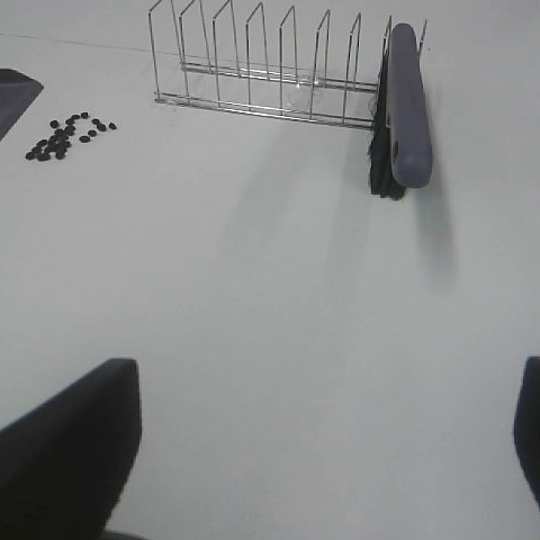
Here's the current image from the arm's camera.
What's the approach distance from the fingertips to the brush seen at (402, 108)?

The brush seen at (402, 108) is 13.3 inches ahead.

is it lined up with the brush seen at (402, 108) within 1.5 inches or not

no

